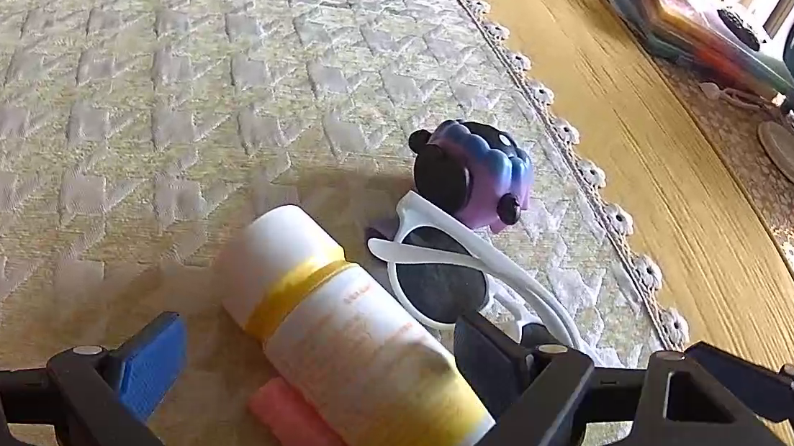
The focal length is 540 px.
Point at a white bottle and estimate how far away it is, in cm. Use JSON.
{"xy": [381, 379], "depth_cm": 14.9}
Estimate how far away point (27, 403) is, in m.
0.082
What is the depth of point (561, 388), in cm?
7.9
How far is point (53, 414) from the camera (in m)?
0.085
